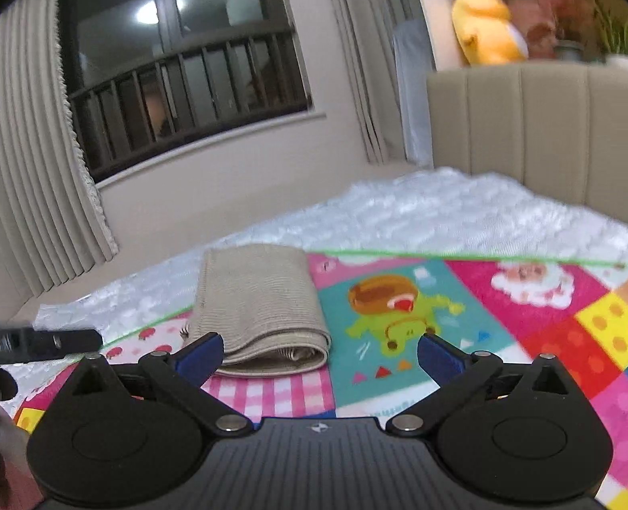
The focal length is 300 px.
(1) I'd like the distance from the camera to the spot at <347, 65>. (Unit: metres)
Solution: The distance between the lens and the spot at <347, 65> is 1.429 m.
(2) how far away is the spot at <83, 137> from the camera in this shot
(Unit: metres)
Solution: The distance from the camera to the spot at <83, 137> is 1.162 m.
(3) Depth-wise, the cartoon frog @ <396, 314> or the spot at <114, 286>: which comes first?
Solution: In the depth comparison of the cartoon frog @ <396, 314> and the spot at <114, 286>, the closer one is the cartoon frog @ <396, 314>.
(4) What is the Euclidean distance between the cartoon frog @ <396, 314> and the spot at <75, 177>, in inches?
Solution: The distance separating the cartoon frog @ <396, 314> and the spot at <75, 177> is roughly 59.5 in.
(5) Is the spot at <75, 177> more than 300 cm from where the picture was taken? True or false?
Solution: false
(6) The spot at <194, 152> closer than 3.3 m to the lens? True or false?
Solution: true
